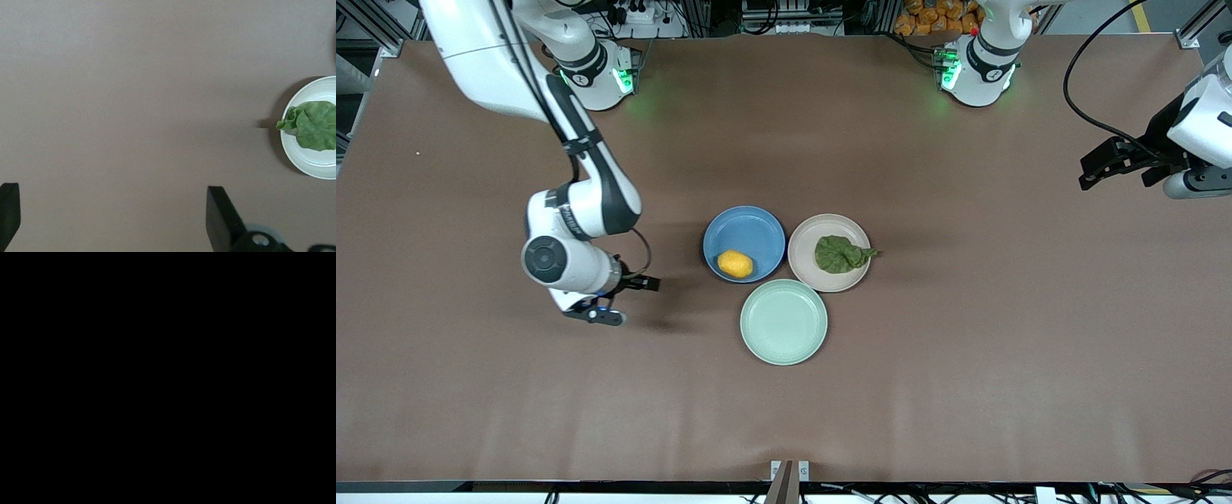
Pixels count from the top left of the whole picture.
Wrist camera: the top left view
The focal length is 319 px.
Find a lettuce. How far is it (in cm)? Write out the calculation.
Position in the image: (314, 125)
Opposite edges: (299, 146), (328, 101)
Span in pixels = √((328 − 299)² + (146 − 101)²) = 54 px
True span ≈ 10.0 cm
Depth = focal length × true span / span in pixels = 319 × 10.0 / 54 = 59.1 cm
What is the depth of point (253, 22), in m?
0.596
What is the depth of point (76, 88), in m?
0.619
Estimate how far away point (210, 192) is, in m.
0.146
